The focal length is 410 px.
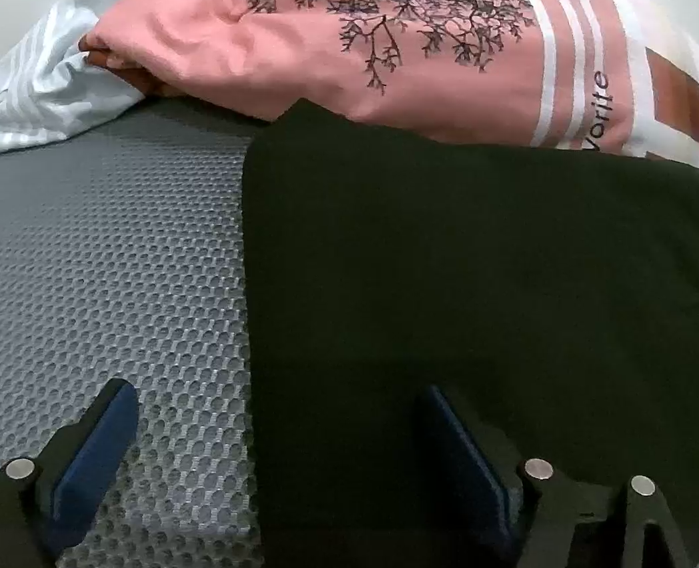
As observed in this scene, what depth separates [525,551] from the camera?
2.15 inches

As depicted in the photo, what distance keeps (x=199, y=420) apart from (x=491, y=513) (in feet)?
0.307

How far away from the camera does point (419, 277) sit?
0.140 metres

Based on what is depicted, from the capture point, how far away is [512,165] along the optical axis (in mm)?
173

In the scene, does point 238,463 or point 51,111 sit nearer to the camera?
point 238,463

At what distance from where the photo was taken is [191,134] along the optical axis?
0.233m

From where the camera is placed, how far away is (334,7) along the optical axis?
191mm

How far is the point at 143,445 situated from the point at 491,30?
0.247 metres

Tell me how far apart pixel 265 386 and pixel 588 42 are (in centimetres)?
25.4

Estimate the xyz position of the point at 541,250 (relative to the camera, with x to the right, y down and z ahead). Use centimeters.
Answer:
(7.7, -1.2, 15.1)

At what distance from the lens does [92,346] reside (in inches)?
5.14

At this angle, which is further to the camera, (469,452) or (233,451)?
(233,451)

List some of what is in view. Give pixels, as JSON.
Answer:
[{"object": "grey honeycomb-mesh mattress", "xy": [76, 287]}]

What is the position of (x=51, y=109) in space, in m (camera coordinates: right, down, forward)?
(-0.190, -0.116, 0.198)

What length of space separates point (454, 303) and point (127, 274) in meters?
0.131

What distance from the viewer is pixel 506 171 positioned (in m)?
0.170

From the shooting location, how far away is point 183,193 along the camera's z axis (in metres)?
0.193

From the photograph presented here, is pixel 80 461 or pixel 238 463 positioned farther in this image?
pixel 238 463
